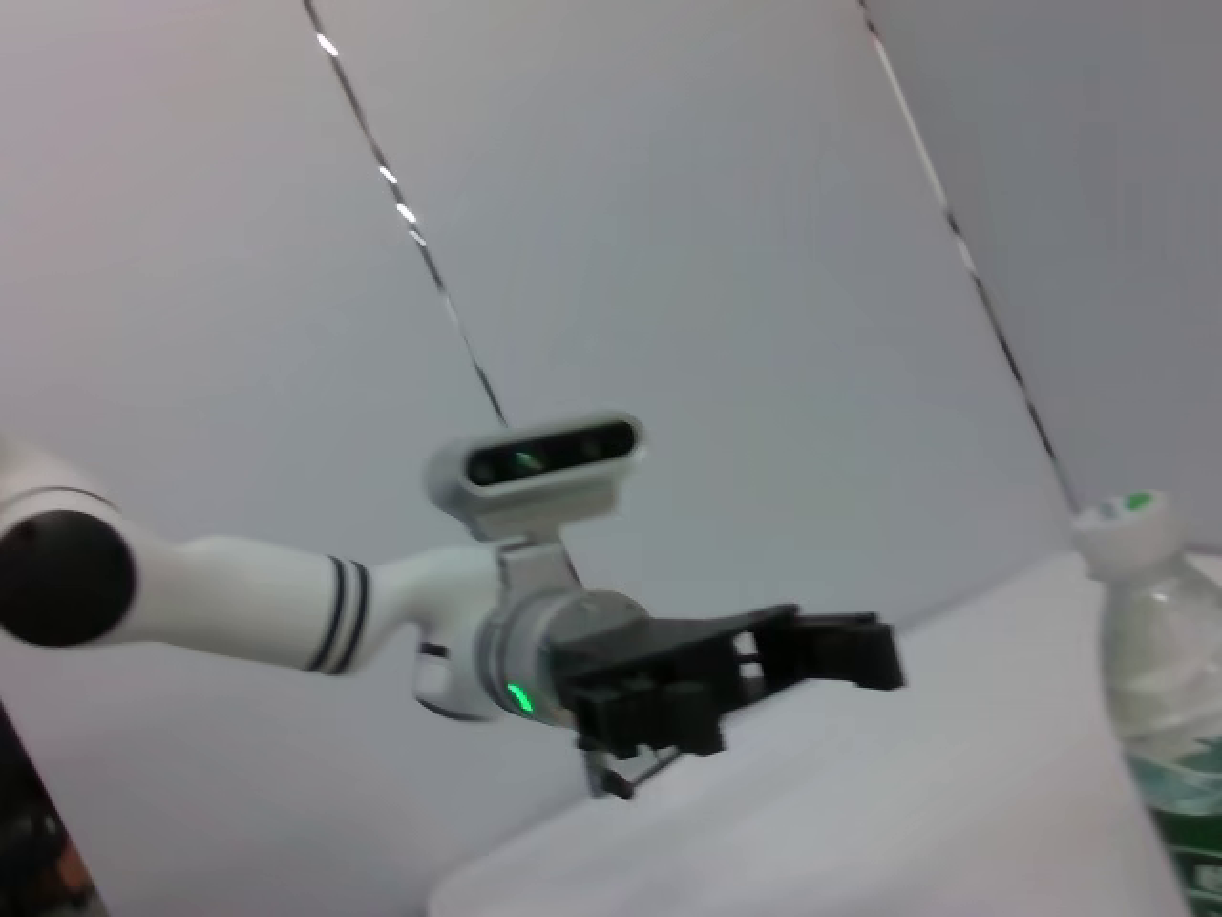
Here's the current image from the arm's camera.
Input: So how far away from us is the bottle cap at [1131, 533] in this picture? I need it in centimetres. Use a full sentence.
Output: The distance from the camera to the bottle cap at [1131, 533] is 39.7 cm.
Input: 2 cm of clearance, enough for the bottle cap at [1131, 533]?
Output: Nope
